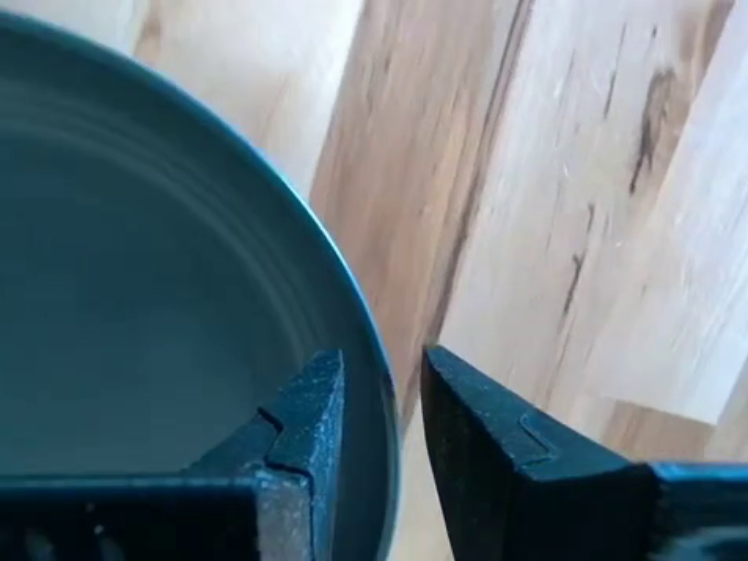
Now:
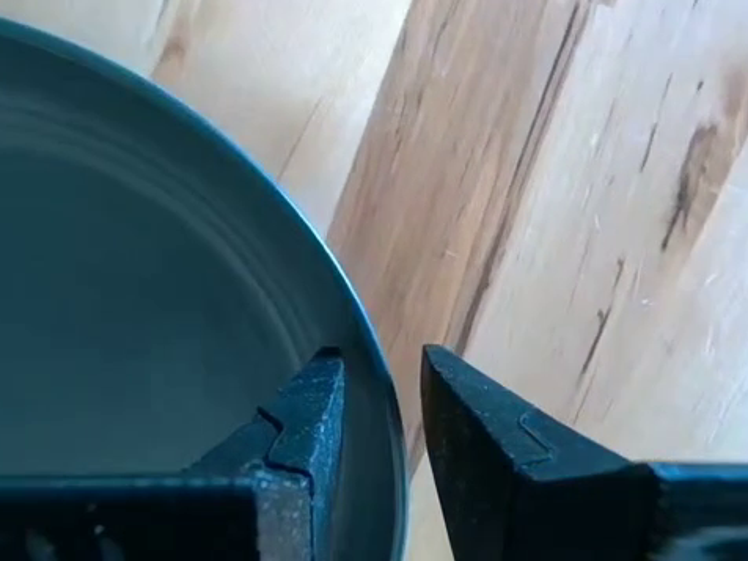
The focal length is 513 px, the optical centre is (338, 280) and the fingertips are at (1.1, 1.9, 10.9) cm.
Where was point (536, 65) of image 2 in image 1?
[496, 23]
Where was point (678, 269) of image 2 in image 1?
[647, 211]
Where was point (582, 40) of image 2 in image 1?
out of view
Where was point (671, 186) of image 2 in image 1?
[634, 131]
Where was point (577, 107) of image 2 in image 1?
[538, 61]
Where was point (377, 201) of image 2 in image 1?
[353, 166]
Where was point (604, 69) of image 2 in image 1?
[561, 23]
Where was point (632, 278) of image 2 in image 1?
[604, 223]
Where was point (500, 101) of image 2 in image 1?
[464, 60]
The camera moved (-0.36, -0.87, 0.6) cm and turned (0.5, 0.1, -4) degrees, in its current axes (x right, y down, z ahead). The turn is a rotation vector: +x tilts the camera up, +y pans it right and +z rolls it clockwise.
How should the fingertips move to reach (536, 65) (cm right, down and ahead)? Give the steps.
In image 1: (496, 23)
Lens distortion: small
Corrected for the turn = (496, 23) rotated by (-0.5, -0.1, 4) degrees = (512, 40)
Parallax in y = 40 - 65 = -25 px
Pixels from centre = 40 - 280 = -240 px
Depth = (focal length · move down - pixels from centre · move ahead) / parallax = (513 · (-0.87) - (-240) · 0.6) / (-25) = (-446.31 - (-144)) / (-25) = -302.31 / (-25) = 12.1 cm
Right of the camera = (x - centre x) · depth / focal length = (536 - 338) · 12.1 / 513 = 4.7 cm
Down from the camera = (y - centre y) · depth / focal length = (65 - 280) · 12.1 / 513 = -5.1 cm
From the fingertips = (right, down, depth) - fingertips = (4.7, -5.1, 12.1) - (1.1, 1.9, 10.9) = (3.6, -7.0, 1.2) cm
Between the fingers? no
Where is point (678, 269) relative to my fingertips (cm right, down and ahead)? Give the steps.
In image 1: (647, 211)
Lens distortion: small
Corrected for the turn = (647, 211) rotated by (-0.5, -0.1, 4) degrees = (649, 237)
Parallax in y = 237 - 269 = -32 px
Pixels from centre = 237 - 280 = -43 px
Depth = (focal length · move down - pixels from centre · move ahead) / parallax = (513 · (-0.87) - (-43) · 0.6) / (-32) = (-446.31 - (-25.8)) / (-32) = -420.51 / (-32) = 13.1 cm
Right of the camera = (x - centre x) · depth / focal length = (678 - 338) · 13.1 / 513 = 8.7 cm
Down from the camera = (y - centre y) · depth / focal length = (269 - 280) · 13.1 / 513 = -0.3 cm
From the fingertips = (right, down, depth) - fingertips = (8.7, -0.3, 13.1) - (1.1, 1.9, 10.9) = (7.6, -2.2, 2.2) cm
Between the fingers? no
